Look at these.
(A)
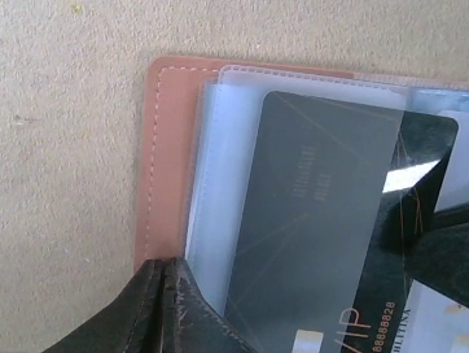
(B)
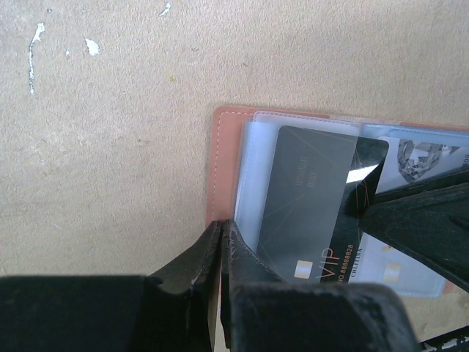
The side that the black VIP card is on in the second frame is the right.
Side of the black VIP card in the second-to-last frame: right.
